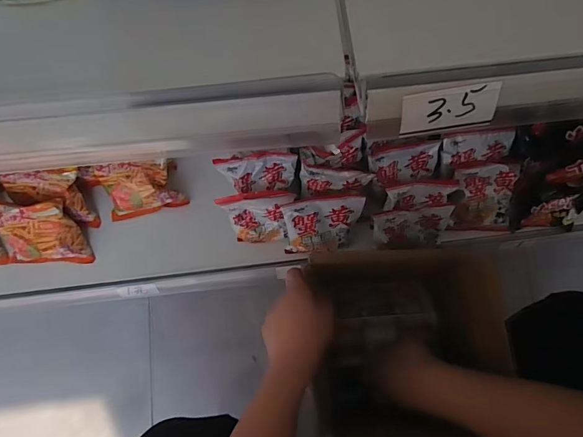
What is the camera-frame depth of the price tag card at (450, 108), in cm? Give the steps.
Opposite edges: (401, 115), (498, 101)
Real size parallel to the image plane ≈ 7.2 cm
Size in the image = √((498 − 401)² + (115 − 101)²) = 98 px
Focal length ≈ 410 px
Distance from the camera = focal length × real size / size in the image = 410 × 7.2 / 98 = 30.1 cm
